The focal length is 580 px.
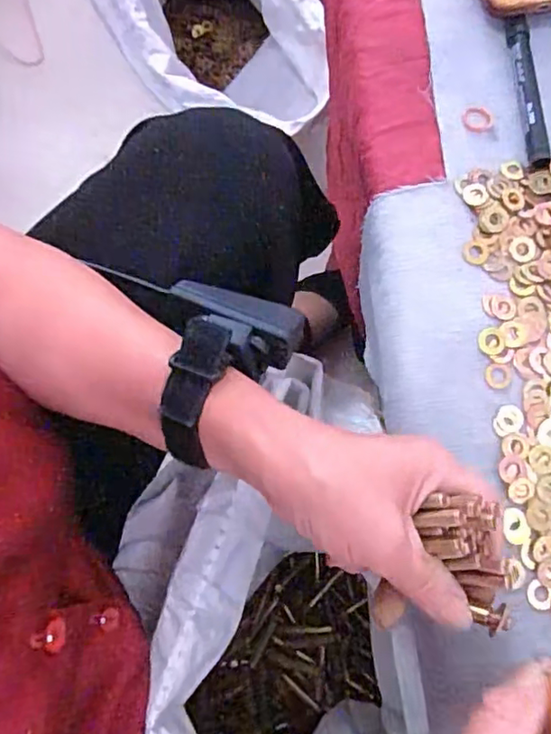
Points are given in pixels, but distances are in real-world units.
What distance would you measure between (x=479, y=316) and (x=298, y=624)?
37.0cm

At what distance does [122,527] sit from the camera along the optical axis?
42.6cm

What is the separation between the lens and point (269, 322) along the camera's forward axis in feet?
1.017

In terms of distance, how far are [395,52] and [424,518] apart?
31.0cm

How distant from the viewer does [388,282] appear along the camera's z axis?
36.7 centimetres

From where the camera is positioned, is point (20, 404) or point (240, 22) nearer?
point (20, 404)

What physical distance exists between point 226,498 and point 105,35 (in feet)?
2.552

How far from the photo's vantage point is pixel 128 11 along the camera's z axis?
0.620 m

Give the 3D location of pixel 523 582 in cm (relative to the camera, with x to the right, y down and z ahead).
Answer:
(14.0, 12.1, 31.7)

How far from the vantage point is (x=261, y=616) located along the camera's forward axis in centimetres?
57.7

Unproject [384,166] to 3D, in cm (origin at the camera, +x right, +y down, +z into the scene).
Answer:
(7.4, -13.4, 37.9)

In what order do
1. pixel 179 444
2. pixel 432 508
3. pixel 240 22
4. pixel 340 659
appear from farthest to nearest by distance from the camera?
pixel 240 22
pixel 340 659
pixel 179 444
pixel 432 508

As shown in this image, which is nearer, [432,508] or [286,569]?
[432,508]

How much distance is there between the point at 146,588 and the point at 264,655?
219 millimetres

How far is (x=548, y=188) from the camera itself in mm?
357

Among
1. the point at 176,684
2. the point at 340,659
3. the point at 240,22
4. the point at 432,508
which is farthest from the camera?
the point at 240,22

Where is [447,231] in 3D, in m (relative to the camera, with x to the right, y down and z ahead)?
(0.112, -0.087, 0.362)

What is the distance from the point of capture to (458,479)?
27.5 centimetres

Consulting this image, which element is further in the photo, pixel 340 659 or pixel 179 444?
pixel 340 659

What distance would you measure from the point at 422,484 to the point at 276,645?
372 millimetres

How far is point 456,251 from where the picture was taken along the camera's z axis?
1.178ft

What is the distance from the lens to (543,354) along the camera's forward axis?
33.5 centimetres

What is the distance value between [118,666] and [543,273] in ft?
1.103
